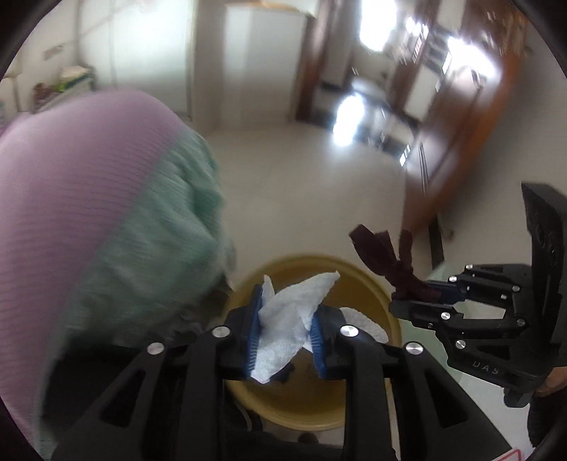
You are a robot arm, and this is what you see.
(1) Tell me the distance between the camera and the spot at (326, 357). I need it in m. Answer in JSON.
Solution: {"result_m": 0.067}
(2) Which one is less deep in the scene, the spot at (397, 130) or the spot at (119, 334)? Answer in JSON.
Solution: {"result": "spot at (119, 334)"}
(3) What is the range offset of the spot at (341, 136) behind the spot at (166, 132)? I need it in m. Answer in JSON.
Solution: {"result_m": 1.112}
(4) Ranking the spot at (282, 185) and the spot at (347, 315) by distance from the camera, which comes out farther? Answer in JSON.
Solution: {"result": "spot at (282, 185)"}
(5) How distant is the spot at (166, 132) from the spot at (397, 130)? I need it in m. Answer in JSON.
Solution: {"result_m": 2.108}
